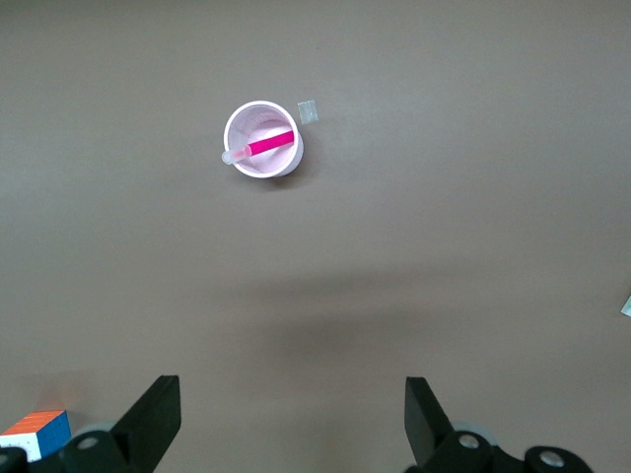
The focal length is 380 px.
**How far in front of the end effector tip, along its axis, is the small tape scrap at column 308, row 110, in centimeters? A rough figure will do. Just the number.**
39

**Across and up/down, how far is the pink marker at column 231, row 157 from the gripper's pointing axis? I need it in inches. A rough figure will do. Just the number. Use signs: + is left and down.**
(4, -5)

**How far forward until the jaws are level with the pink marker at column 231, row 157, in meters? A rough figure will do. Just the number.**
0.29

